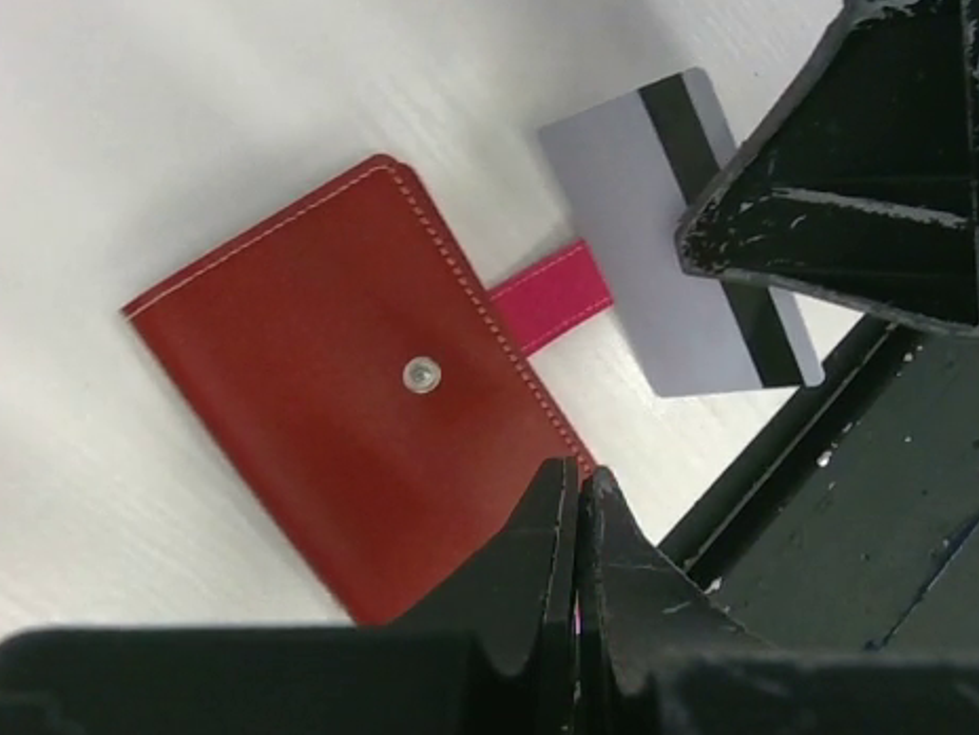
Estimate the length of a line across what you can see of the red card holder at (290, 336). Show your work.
Real span ≈ 7.3 cm
Edge pixels: (243, 474), (486, 298)
Span in pixels = √((486 − 243)² + (474 − 298)²) = 300 px
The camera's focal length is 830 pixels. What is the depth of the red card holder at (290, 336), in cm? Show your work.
Distance from the camera = focal length × real span / span in pixels = 830 × 7.3 / 300 = 20.2 cm
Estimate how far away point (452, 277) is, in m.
0.208
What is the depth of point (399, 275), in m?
0.204
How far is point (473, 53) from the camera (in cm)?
22.0
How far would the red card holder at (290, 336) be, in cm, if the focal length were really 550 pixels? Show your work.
Distance from the camera = focal length × real span / span in pixels = 550 × 7.3 / 300 = 13.4 cm
